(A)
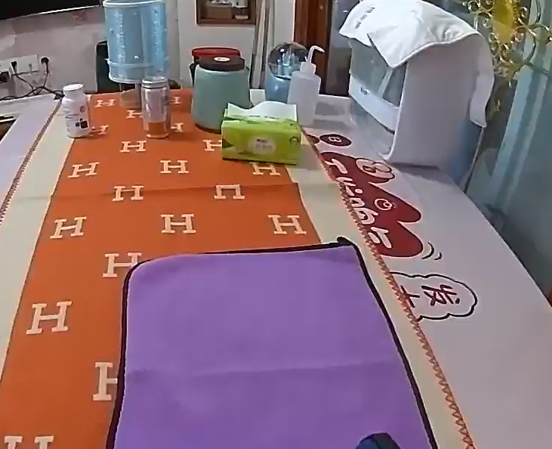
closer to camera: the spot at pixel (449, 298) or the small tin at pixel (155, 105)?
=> spot at pixel (449, 298)
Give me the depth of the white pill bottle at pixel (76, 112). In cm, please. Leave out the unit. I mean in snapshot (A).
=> 81.5
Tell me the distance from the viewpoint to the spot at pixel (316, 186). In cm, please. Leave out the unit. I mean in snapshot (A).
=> 75.7
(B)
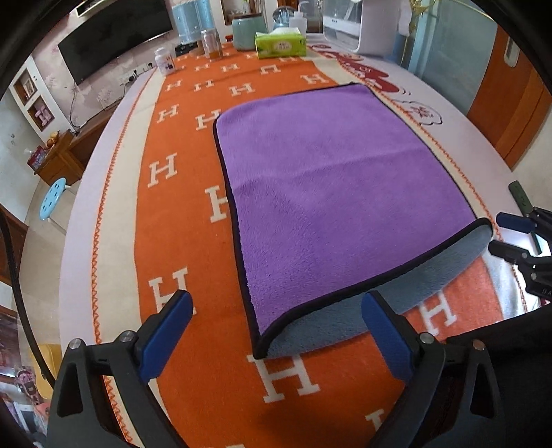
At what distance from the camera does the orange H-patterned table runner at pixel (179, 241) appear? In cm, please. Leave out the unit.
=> 20.0
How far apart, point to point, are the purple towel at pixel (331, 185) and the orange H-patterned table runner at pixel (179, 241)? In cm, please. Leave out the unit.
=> 16.5
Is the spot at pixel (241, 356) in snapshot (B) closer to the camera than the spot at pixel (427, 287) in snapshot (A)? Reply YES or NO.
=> YES
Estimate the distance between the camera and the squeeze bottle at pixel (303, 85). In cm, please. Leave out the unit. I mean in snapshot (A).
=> 94.3
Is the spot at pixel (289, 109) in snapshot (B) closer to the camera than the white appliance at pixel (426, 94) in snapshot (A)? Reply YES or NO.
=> YES
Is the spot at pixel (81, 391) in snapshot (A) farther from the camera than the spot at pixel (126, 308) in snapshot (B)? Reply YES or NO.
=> YES
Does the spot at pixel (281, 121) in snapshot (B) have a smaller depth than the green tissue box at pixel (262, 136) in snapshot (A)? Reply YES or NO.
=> YES
